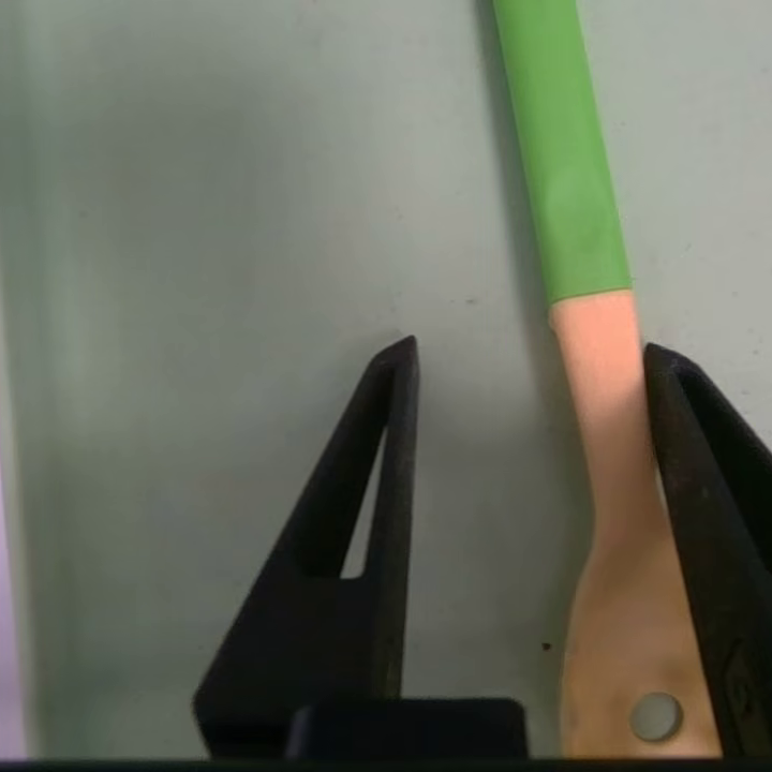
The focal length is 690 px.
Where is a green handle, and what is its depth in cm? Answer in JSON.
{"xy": [562, 160], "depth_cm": 10.6}
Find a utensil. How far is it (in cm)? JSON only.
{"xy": [608, 429], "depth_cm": 11.4}
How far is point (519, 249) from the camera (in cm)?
11.4
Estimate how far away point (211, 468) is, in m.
0.116
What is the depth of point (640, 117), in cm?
11.3
